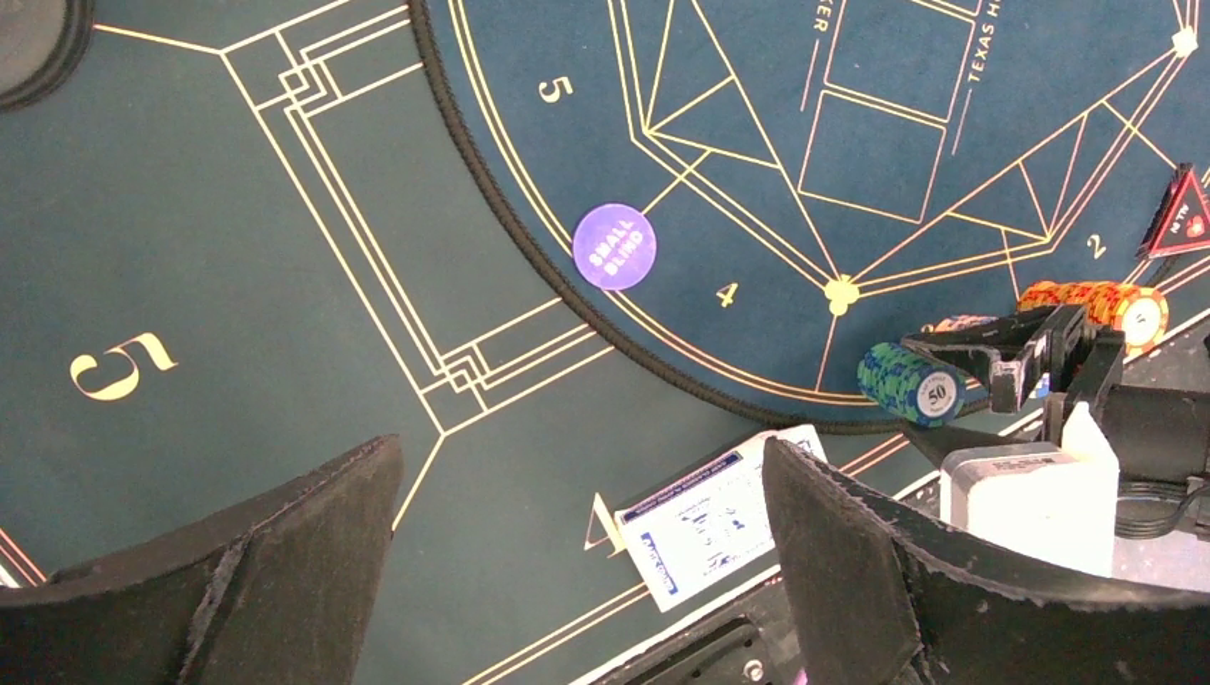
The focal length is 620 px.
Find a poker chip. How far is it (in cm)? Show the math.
Position in the image: (913, 386)
Endpoints: (898, 416), (922, 356)
Apparent size = √((922 - 898)² + (416 - 356)²) = 65 px
True size ≈ 3.7 cm
Depth = focal length × true size / apparent size = 620 × 3.7 / 65 = 35.3 cm
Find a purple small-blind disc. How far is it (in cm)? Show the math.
Position in the image: (615, 236)
Endpoints: (614, 204), (614, 290)
Apparent size = 290 - 204 = 86 px
True size ≈ 4.7 cm
Depth = focal length × true size / apparent size = 620 × 4.7 / 86 = 33.9 cm
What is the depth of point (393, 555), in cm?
35.5
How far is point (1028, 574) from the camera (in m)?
0.070
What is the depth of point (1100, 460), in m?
0.210
